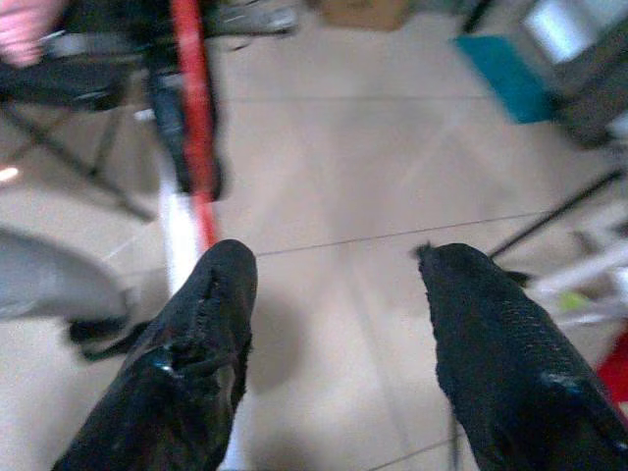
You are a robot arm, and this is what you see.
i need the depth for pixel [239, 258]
About 0.091 metres.

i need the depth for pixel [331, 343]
About 0.990 metres.

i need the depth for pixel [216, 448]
About 0.066 metres.

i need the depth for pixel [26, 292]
About 0.427 metres.

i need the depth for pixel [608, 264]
About 0.588 metres.

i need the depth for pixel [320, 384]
About 0.941 metres.

